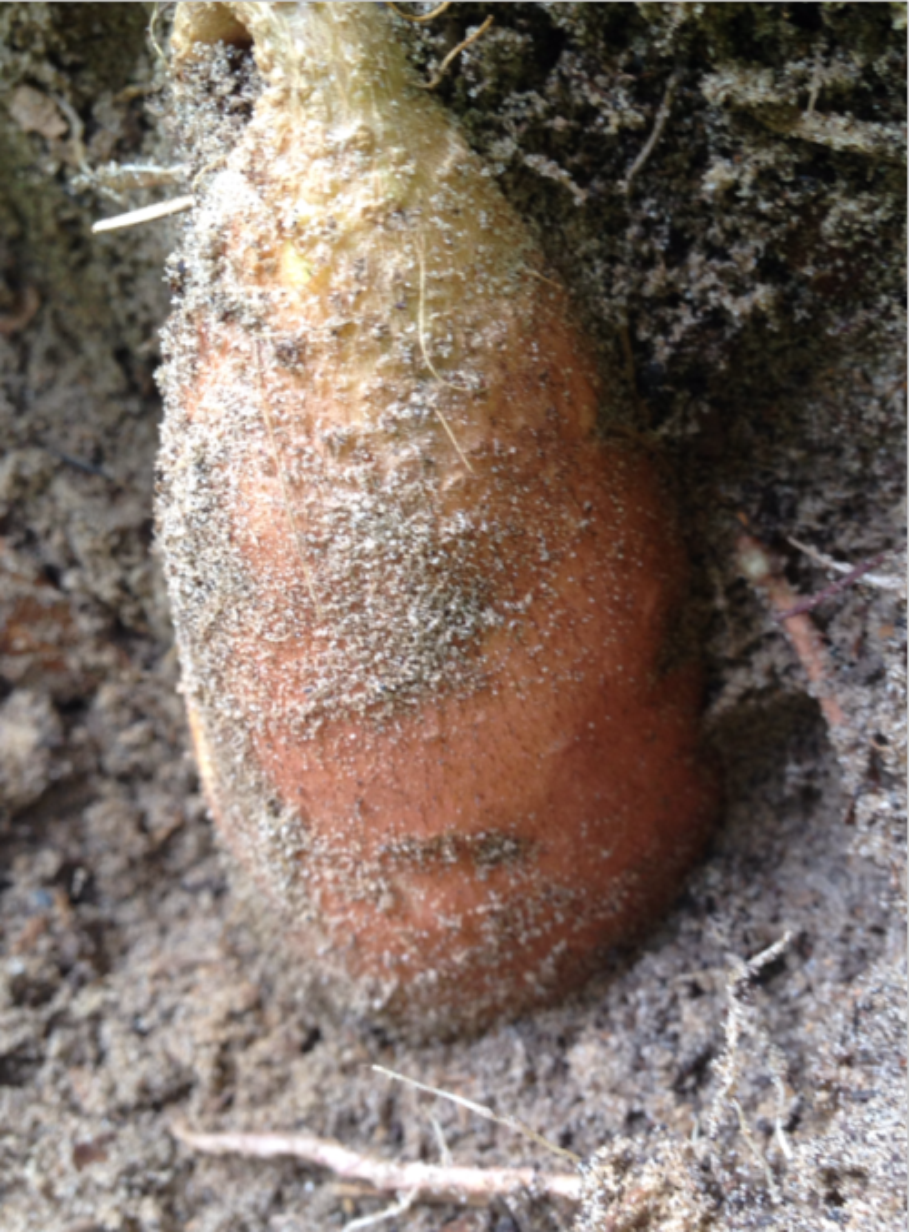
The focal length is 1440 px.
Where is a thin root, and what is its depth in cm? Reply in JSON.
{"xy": [386, 1171], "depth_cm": 15.9}
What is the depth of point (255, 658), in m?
0.144
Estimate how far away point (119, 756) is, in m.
0.191
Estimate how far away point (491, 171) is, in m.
0.136
